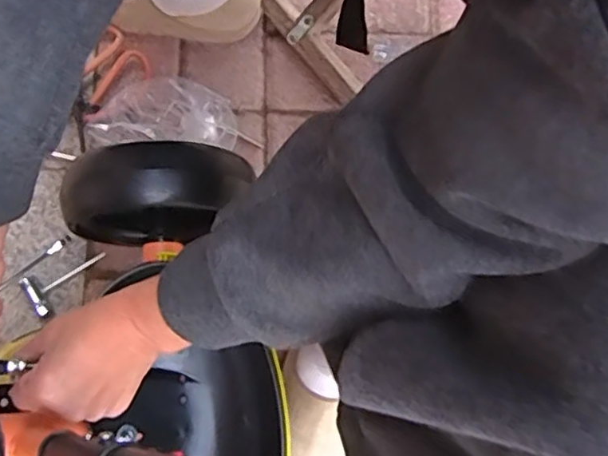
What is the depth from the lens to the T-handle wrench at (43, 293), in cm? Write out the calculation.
Opposite edges: (26, 299), (105, 255)
Actual span parallel to the image plane ~ 10.0 cm
Span in pixels = sqrt((105 - 26)**2 + (299 - 255)**2) = 90 px
Focal length ~ 630 px
Distance = focal length * actual span / span in pixels = 630 * 10.0 / 90 = 70.0 cm
